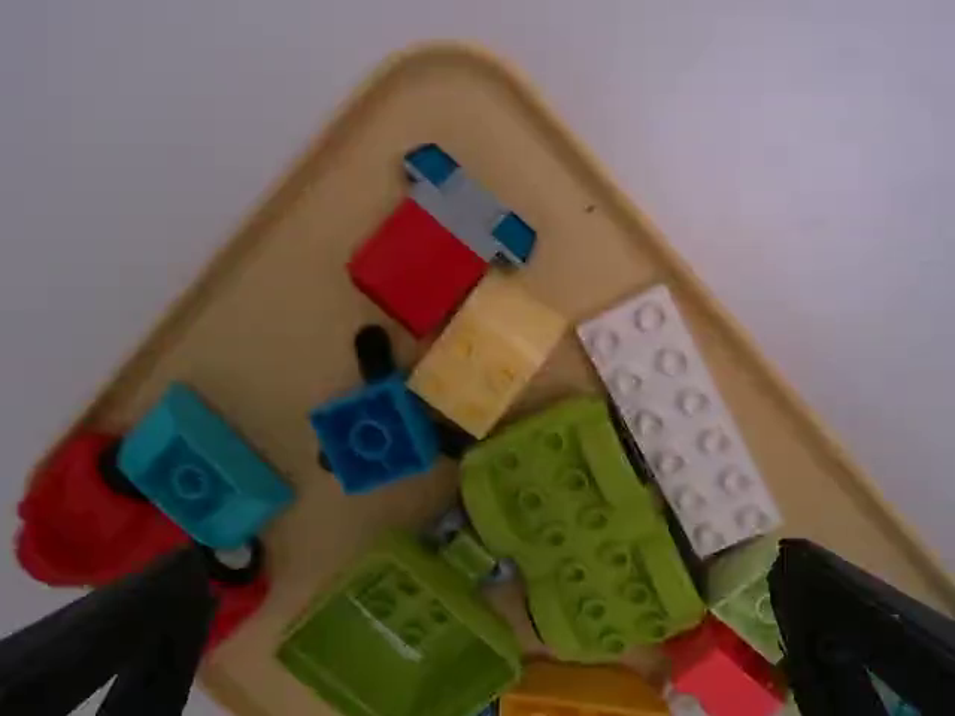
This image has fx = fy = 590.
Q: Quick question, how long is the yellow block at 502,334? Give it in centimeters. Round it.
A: 5 centimeters.
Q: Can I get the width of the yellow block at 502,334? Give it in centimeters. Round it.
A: 3 centimeters.
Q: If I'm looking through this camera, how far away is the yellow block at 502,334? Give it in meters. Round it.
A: 0.19 meters.
